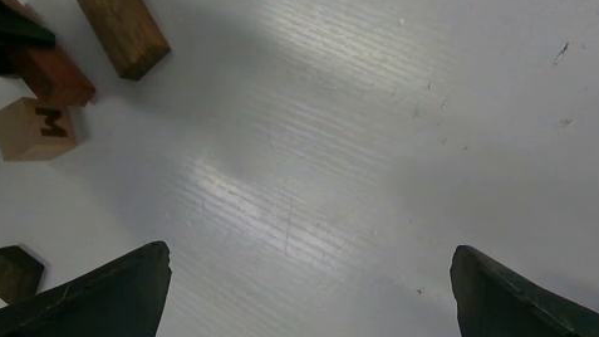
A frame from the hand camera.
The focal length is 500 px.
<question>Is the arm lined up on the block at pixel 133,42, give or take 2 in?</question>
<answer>No.</answer>
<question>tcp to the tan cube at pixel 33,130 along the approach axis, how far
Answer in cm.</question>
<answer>12.4 cm.</answer>
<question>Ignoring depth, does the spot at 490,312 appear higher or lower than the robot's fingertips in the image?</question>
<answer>Lower.</answer>
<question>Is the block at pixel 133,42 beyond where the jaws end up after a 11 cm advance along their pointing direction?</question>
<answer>Yes.</answer>
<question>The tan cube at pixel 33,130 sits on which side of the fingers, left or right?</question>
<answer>Left.</answer>
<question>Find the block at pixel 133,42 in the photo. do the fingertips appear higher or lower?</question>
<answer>Lower.</answer>
